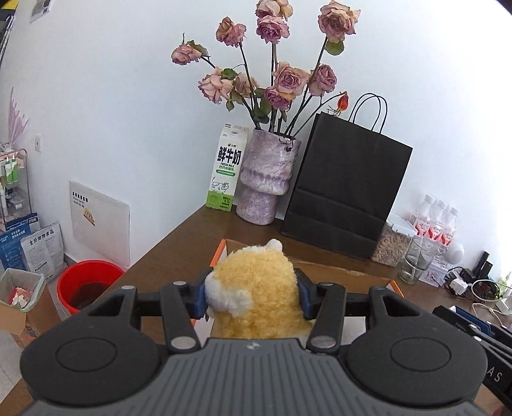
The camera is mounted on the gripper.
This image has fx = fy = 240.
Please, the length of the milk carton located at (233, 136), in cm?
23.5 centimetres
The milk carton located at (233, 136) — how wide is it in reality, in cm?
7.1 centimetres
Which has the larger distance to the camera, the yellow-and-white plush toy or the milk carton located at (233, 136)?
the milk carton
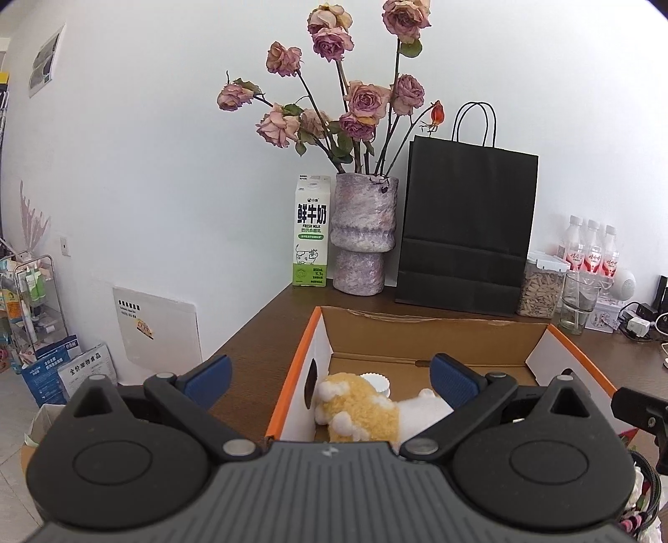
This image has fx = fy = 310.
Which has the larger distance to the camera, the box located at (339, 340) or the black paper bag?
the black paper bag
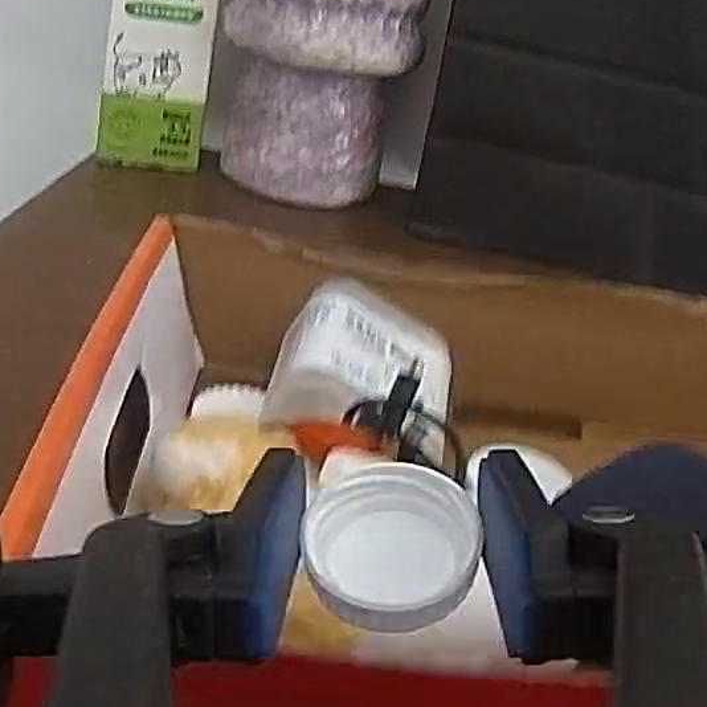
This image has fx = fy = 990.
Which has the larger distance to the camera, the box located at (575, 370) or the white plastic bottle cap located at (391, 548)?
the box
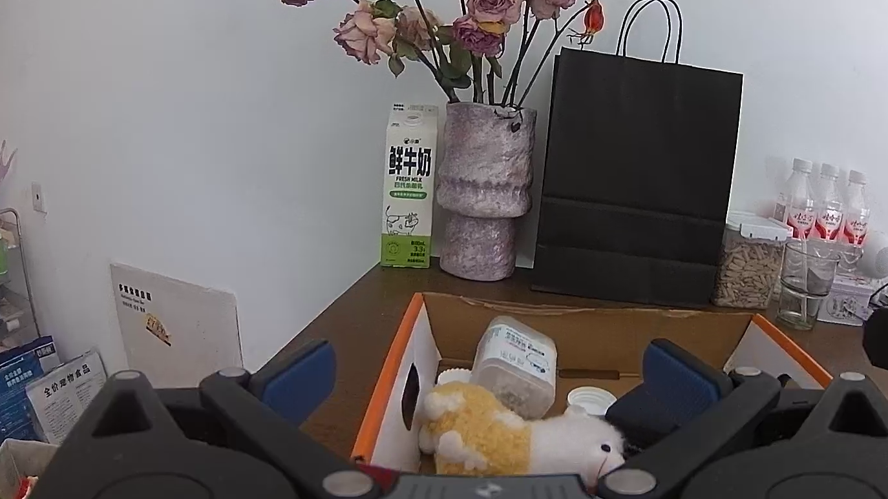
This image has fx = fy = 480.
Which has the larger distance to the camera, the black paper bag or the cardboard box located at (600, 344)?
the black paper bag
